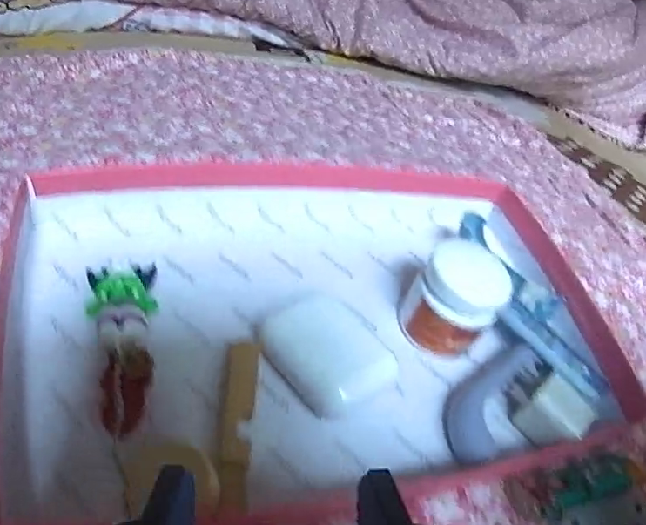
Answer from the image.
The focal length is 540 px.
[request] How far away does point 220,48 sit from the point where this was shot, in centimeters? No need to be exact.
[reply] Close to 72 cm.
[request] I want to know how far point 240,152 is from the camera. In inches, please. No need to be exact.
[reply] Around 14 in.
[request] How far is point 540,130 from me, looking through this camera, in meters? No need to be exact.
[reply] Estimated at 0.76 m.
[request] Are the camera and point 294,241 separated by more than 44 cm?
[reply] No.
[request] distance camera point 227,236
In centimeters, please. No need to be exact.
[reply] It's 28 cm away.
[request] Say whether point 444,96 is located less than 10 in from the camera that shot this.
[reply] No.
